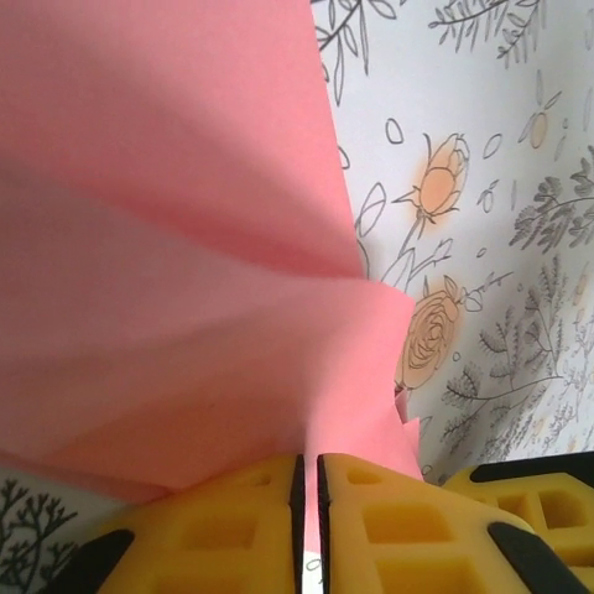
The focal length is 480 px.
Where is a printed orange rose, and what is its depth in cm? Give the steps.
Location: (436, 316)
Opposite edges: (415, 388), (447, 276)
Size in the image = √((447 − 415)² + (388 − 276)²) = 116 px
Physical size ≈ 3.0 cm
Depth = focal length × physical size / size in the image = 480 × 3.0 / 116 = 12.4 cm
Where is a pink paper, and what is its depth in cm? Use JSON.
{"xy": [141, 314], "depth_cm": 6.3}
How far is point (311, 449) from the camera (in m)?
0.10
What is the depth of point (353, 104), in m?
0.08
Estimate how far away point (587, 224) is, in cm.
18.3
